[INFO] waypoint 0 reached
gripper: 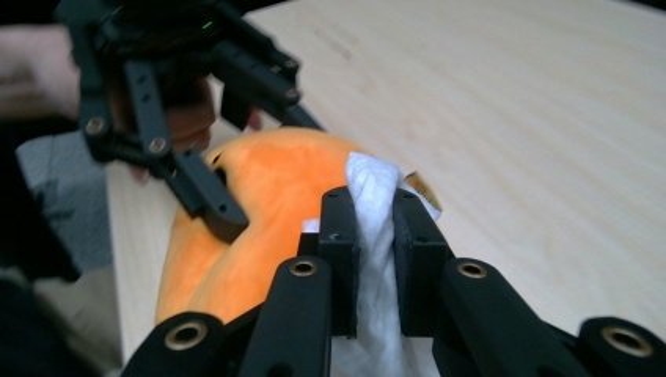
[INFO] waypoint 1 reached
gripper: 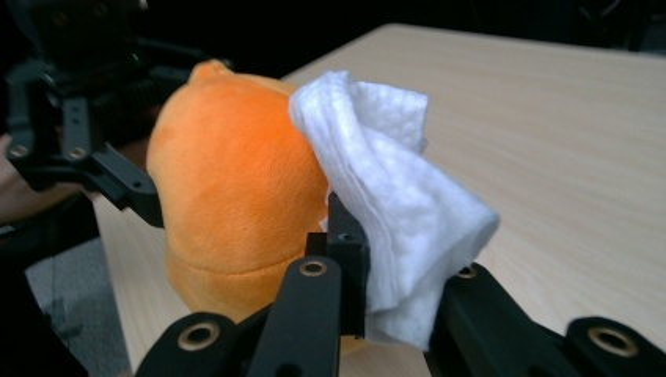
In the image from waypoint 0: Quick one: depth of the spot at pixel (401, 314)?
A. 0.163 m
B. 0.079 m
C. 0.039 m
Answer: B
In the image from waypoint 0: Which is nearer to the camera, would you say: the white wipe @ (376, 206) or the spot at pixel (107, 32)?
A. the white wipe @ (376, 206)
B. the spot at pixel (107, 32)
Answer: A
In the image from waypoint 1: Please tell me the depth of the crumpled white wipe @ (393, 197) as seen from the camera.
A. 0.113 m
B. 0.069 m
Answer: B
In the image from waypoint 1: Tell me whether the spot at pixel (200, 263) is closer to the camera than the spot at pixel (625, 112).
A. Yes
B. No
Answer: A
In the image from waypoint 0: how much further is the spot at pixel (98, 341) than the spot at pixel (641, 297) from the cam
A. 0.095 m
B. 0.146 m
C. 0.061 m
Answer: A
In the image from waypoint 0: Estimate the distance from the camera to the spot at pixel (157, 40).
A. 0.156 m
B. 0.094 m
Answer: A
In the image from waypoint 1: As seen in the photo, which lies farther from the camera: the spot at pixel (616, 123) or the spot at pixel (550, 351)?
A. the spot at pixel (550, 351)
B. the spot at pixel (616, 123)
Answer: B
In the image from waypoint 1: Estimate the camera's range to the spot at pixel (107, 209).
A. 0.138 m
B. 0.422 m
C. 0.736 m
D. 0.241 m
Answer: B
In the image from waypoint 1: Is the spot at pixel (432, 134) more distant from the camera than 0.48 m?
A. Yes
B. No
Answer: B
